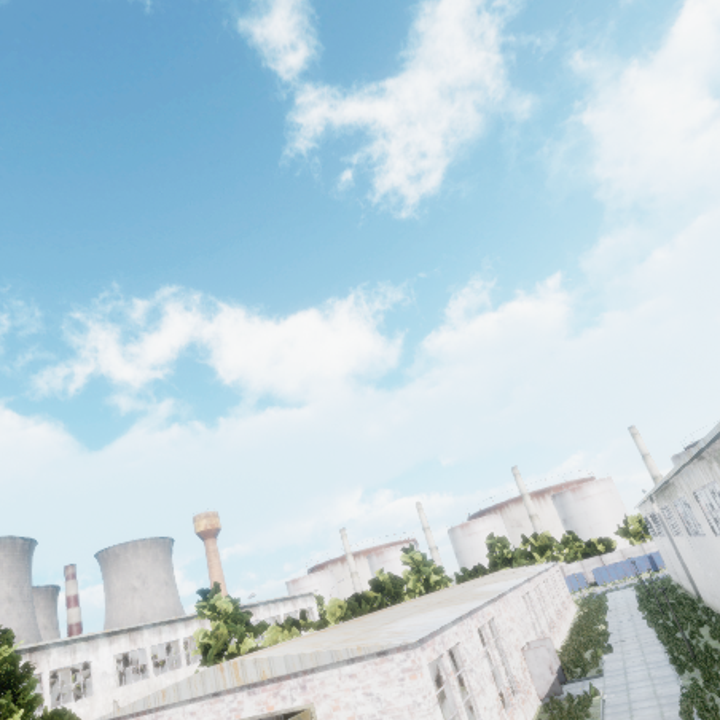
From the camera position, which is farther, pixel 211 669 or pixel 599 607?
pixel 599 607

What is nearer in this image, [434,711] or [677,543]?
[434,711]

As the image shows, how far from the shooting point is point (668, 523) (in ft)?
119

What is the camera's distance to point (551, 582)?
4362 centimetres

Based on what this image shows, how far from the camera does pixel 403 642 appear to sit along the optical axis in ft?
42.3

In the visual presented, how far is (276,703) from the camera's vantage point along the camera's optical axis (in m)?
14.0

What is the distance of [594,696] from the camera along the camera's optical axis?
2104cm

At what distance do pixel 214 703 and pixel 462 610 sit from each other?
9430mm

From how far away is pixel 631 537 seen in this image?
75.9 metres

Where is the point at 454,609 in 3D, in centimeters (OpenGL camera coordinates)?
(379, -1023, -1968)

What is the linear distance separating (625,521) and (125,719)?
8124 cm

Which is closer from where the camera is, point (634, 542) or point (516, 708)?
point (516, 708)

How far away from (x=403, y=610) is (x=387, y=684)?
34.5 feet

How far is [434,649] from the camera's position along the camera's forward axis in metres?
14.3

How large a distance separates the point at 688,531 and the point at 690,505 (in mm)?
5725

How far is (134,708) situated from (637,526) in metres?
79.9

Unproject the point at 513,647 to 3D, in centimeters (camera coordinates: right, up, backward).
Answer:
(709, -1350, -2247)

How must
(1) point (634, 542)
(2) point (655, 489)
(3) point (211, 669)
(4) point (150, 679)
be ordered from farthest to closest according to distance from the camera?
(1) point (634, 542), (4) point (150, 679), (2) point (655, 489), (3) point (211, 669)

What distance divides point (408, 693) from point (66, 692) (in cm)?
7199

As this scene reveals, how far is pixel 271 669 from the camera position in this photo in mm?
14140

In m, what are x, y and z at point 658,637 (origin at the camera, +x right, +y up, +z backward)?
(16.80, -15.92, -27.77)

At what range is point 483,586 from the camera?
31033 mm

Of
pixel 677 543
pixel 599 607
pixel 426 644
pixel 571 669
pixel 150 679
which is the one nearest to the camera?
pixel 426 644
